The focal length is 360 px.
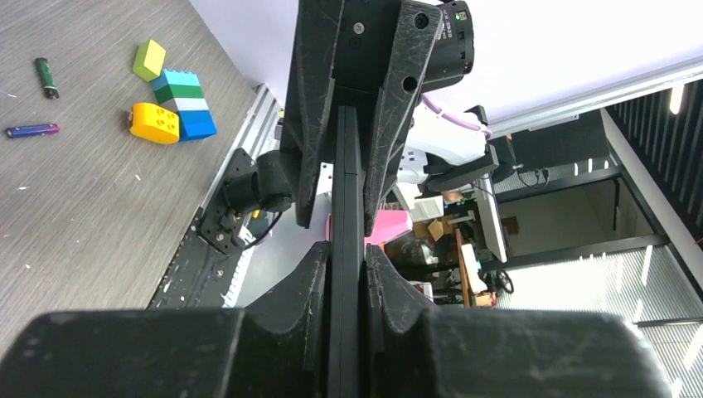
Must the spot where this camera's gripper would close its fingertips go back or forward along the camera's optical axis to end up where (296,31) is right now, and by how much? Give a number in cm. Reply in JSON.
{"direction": "forward", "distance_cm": 2.8}

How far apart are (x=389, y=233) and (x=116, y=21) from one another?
0.64 metres

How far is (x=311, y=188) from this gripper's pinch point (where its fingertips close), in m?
0.03

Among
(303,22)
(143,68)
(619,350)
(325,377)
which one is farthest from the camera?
(143,68)

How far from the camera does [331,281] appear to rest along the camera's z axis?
0.357 feet

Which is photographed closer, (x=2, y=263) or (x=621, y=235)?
(x=2, y=263)

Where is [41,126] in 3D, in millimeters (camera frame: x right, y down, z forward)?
(-320, -76, 365)

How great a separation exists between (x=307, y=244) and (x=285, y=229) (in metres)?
0.08

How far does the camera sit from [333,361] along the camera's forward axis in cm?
8.9

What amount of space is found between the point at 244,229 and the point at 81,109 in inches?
11.40

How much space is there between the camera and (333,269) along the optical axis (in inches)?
4.34

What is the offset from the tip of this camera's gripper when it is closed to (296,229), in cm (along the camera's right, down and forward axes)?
(-11.6, 4.5, 62.5)

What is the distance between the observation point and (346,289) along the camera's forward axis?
0.10m

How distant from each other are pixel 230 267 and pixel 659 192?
4.96 metres

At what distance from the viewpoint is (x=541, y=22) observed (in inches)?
25.53

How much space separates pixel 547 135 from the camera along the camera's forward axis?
91.0 centimetres

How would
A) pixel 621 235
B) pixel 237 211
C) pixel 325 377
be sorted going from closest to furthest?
pixel 325 377 → pixel 237 211 → pixel 621 235

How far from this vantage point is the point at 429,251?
11.629 feet

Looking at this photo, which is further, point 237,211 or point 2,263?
point 237,211

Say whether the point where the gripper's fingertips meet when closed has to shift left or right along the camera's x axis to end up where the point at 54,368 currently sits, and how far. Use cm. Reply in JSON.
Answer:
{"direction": "left", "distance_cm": 2.2}

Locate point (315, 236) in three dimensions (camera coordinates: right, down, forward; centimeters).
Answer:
(-8.5, 8.6, 84.2)

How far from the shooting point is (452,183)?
54.4cm

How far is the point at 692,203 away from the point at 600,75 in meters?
3.94

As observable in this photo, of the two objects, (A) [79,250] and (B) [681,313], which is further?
(B) [681,313]

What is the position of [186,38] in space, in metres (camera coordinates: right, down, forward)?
(-0.283, -0.276, 0.607)

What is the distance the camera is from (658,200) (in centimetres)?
390.1

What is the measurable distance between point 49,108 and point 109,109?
0.07 m
